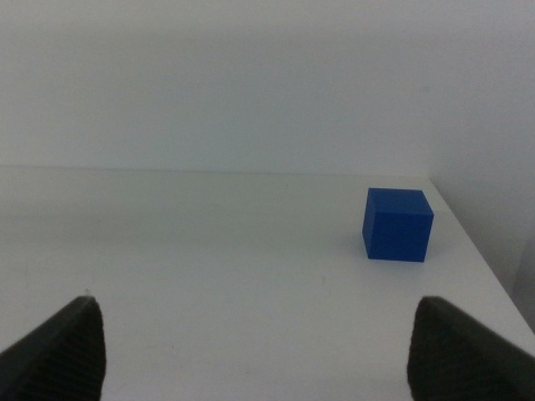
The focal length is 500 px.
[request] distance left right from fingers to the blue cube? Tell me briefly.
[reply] Something like 0.143 m to the right.
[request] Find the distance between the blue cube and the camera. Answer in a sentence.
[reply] I'd say 0.455 m.
